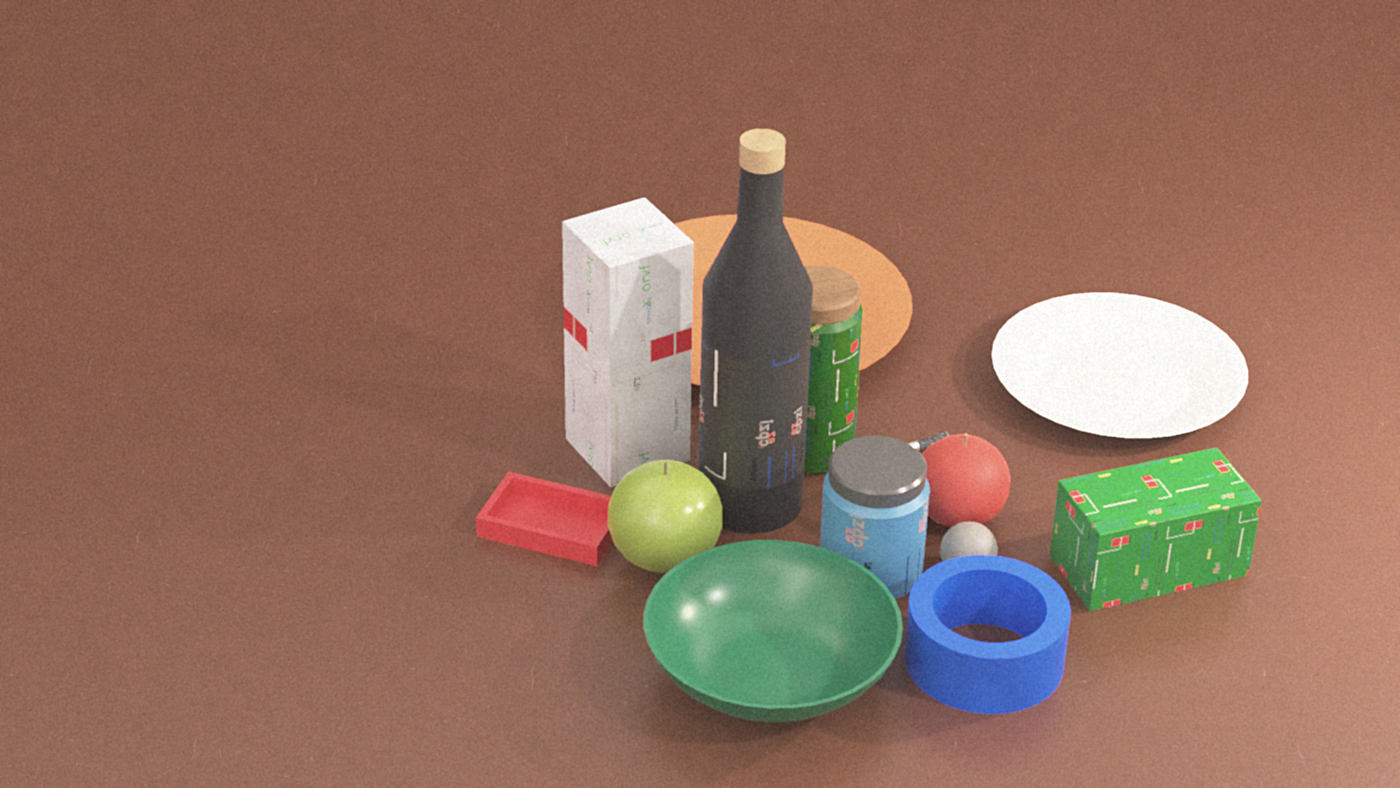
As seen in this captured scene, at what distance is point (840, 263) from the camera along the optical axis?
85.21 inches

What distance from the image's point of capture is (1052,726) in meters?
1.73

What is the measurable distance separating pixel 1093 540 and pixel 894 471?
0.14 m

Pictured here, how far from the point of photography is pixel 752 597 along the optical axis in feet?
5.95

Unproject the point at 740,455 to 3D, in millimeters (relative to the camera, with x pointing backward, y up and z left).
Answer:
(-1855, -43, -28)

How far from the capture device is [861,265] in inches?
84.91

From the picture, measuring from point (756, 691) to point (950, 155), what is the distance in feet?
2.41

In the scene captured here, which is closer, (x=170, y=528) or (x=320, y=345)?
(x=170, y=528)

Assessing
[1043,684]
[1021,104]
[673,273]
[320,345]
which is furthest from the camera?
[1021,104]

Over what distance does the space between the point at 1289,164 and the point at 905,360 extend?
47.4cm

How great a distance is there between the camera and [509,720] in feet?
5.68

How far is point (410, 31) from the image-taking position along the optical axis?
2507 millimetres

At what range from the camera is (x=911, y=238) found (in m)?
2.22

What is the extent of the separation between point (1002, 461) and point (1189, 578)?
0.15 m

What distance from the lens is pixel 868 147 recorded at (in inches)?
92.27

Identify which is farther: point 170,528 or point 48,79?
point 48,79

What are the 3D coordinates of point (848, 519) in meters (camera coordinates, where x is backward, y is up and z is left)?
(-1.791, -0.085, -0.100)
